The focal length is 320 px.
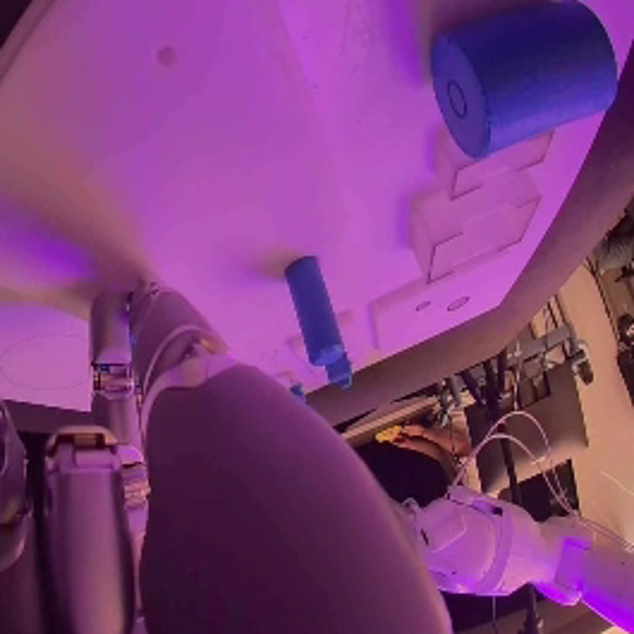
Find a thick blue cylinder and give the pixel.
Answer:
(522, 75)

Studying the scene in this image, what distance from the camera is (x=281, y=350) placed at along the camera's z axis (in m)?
0.249

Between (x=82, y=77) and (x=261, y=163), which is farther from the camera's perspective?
(x=261, y=163)

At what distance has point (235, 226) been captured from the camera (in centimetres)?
13.3

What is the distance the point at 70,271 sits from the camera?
4.02 inches

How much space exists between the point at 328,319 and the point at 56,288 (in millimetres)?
115

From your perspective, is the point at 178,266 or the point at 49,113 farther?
the point at 178,266

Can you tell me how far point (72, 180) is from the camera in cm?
7.9

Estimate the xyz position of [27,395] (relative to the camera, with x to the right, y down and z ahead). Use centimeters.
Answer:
(-18.1, 3.1, 14.6)

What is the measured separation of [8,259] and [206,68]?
86 millimetres

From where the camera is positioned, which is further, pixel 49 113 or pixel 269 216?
pixel 269 216

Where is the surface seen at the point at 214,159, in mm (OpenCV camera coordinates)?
(-32, -44, 104)

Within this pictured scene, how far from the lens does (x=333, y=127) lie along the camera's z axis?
4.56 inches

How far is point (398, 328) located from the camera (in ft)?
0.974

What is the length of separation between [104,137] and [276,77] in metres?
0.052

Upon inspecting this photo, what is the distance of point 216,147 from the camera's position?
101mm

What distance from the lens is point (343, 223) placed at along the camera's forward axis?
16.1 cm

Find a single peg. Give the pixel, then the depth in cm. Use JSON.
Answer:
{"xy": [314, 314], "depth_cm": 13.8}

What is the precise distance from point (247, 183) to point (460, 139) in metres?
0.076
